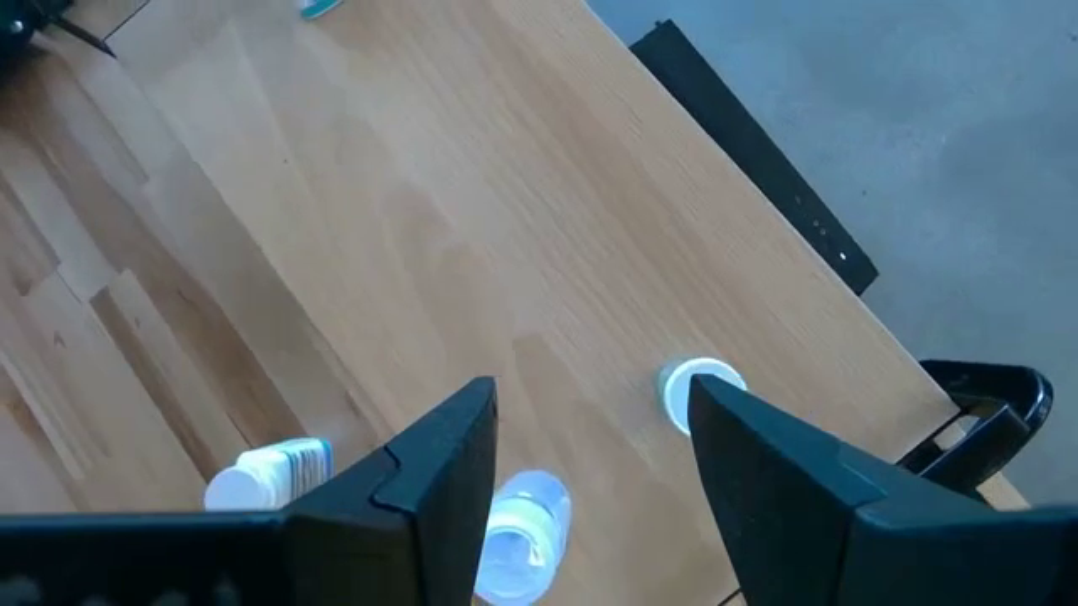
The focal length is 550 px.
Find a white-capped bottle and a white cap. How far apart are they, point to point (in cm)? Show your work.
White-capped bottle: at (278, 470), depth ≈ 34.1 cm
White cap: at (248, 487), depth ≈ 32.3 cm
Gap in the image plane ≈ 1.0 cm
Depth gap = 34.1 - 32.3 = 1.8 cm
Total distance = √(gap in the image plane² + depth gap²) = √(1.0² + 1.8²) = 2.1 cm
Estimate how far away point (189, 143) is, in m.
0.272
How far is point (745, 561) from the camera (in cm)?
8.3
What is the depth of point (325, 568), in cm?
3.8
